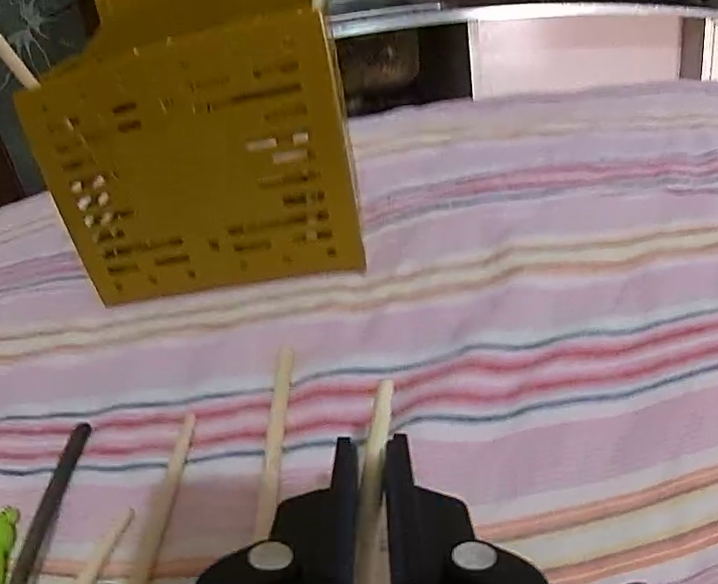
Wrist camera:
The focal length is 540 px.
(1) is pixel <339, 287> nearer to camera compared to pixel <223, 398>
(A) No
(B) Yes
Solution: (A)
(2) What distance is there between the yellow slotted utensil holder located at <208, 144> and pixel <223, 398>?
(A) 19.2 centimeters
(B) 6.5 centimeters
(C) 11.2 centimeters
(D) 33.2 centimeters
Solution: (C)
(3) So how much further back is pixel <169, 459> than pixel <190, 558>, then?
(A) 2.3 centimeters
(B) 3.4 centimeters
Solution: (B)
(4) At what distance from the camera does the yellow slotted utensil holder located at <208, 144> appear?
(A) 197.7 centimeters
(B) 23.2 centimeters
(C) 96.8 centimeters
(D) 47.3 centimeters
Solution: (B)
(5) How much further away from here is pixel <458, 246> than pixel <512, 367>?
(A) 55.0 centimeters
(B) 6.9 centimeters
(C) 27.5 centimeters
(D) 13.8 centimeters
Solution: (B)
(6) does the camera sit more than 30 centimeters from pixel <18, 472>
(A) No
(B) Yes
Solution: (A)
